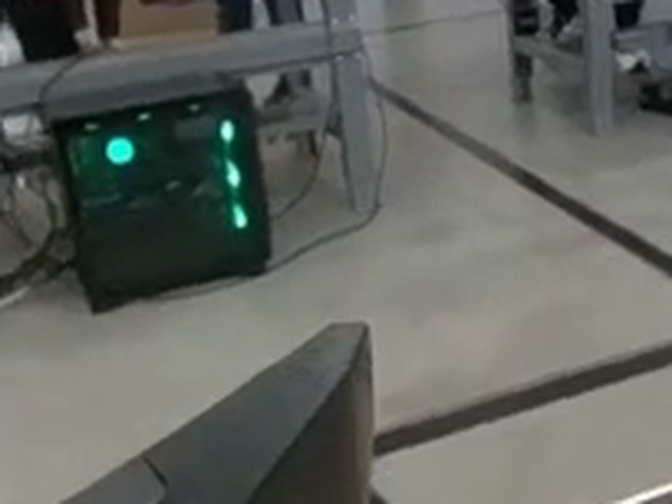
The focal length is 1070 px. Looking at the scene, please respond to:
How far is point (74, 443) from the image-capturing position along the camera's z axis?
2.112 meters

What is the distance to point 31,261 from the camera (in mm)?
2819

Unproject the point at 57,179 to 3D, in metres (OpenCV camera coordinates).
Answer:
(-0.633, -0.173, 2.564)

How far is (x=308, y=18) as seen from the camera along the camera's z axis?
2.985 m

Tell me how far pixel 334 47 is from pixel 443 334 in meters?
0.929

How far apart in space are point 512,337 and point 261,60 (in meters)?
0.983

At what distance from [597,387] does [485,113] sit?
6.232 feet

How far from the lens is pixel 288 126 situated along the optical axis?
10.410ft

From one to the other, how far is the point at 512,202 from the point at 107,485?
297.6 centimetres

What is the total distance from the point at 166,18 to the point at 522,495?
1.757 meters

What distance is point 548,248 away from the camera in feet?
8.810

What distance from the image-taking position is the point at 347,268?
2717mm

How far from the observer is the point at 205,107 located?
261.0 centimetres

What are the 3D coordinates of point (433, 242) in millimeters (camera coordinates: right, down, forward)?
(264, -29, 2814)

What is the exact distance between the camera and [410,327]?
237.6cm

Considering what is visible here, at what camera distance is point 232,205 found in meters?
2.697

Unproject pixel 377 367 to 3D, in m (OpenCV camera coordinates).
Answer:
(0.093, 0.235, 2.238)
